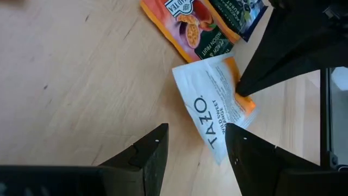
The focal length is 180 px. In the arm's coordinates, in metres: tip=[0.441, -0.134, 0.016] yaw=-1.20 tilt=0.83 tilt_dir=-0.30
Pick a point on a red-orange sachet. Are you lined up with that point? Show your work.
Red-orange sachet: at (187, 27)
Going straight down, the gripper lands at: (179, 131)
Offset right in the picture ≈ 0.003 m
Offset up in the picture ≈ 0.080 m
Picture right, in the arm's axes = (cos(yaw), sin(yaw)) = (cos(-1.20), sin(-1.20)) = (0.362, -0.932)
Picture up, in the arm's axes = (-sin(yaw), cos(yaw)) = (0.932, 0.362)
Move = offset right * picture right + offset up * picture up = 0.003 * (0.362, -0.932) + 0.080 * (0.932, 0.362) = (0.076, 0.026) m
Goal = tip + move = (0.441, -0.134) + (0.076, 0.026) = (0.517, -0.108) m
Distance to move = sqrt(0.076^2 + 0.026^2) = 0.080 m
Lined up (within 0.02 m)? 0.080 >= 0.02, so no
